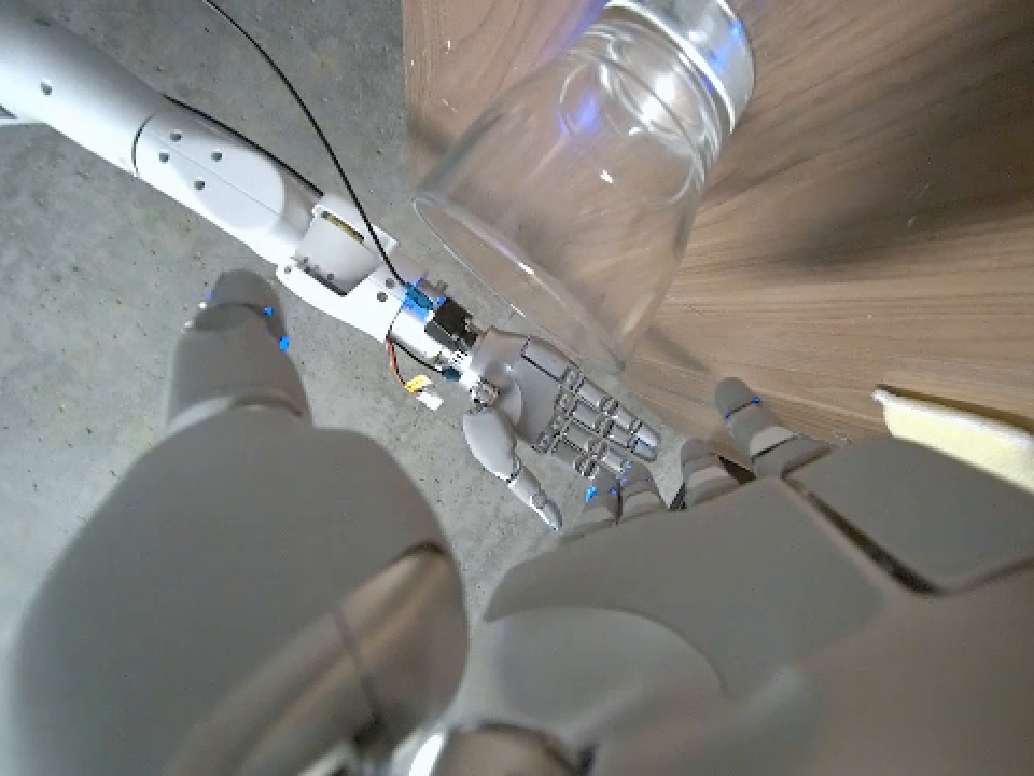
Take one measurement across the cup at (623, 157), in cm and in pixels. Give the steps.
Real span ≈ 7.1 cm
Endpoints: (514, 87), (699, 206)
Span in the image = sqrt((699 - 514)^2 + (206 - 87)^2) = 220 px
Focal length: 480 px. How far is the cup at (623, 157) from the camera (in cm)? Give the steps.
Depth = focal length * real span / span in the image = 480 * 7.1 / 220 = 15.5 cm
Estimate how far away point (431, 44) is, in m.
0.31
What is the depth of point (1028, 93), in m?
0.12
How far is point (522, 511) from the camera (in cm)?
100.4
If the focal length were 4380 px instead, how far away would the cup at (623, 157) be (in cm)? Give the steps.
Depth = focal length * real span / span in the image = 4380 * 7.1 / 220 = 141.4 cm
